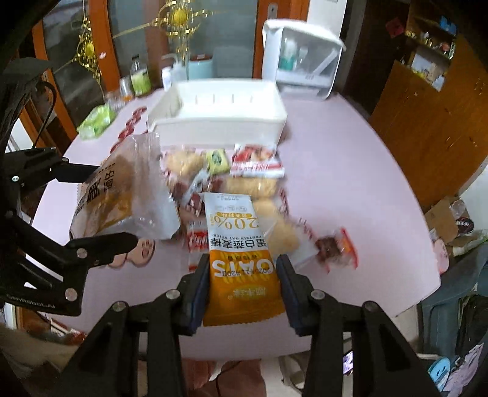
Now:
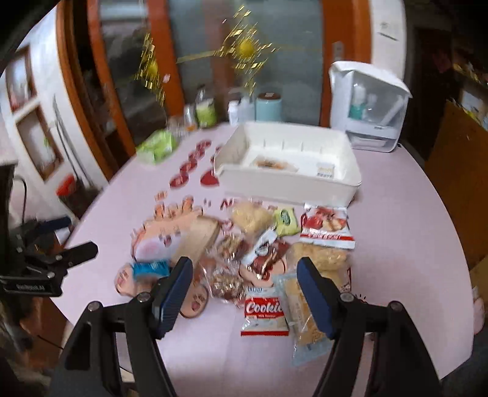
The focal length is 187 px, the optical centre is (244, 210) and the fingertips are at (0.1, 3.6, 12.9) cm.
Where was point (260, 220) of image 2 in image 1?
[192, 162]
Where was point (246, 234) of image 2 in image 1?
[181, 177]
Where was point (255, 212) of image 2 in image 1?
[188, 157]
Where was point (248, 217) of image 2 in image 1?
[182, 162]
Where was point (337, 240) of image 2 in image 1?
[266, 170]
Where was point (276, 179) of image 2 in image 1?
[205, 126]
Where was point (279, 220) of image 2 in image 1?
[211, 161]
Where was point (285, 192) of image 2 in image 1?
[216, 137]
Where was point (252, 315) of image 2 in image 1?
[195, 248]
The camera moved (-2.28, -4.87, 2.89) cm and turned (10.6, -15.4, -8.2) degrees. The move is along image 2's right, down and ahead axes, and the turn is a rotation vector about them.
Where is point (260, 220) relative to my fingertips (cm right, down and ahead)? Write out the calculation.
In image 1: (192, 162)
Lens distortion: too large to triangulate
Estimated depth ≈ 33.3 cm
Right of the camera = (x − centre x) × depth / focal length = (260 − 244) × 33.3 / 187 = 2.8 cm
Down from the camera = (y − centre y) × depth / focal length = (220 − 210) × 33.3 / 187 = 1.8 cm
From the fingertips = (right, down, depth) − fingertips = (2.8, 1.8, 33.3) − (0.1, 3.6, 12.9) = (2.7, -1.8, 20.4) cm
Between the fingers? no
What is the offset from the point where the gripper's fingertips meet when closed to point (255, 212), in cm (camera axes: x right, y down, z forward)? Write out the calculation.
In image 1: (188, 157)
Lens distortion: too large to triangulate
Estimated depth ≈ 34.5 cm
Right of the camera = (x − centre x) × depth / focal length = (255 − 244) × 34.5 / 187 = 2.0 cm
Down from the camera = (y − centre y) × depth / focal length = (212 − 210) × 34.5 / 187 = 0.4 cm
From the fingertips = (right, down, depth) − fingertips = (2.0, 0.4, 34.5) − (0.1, 3.6, 12.9) = (1.9, -3.2, 21.6) cm
Between the fingers? no
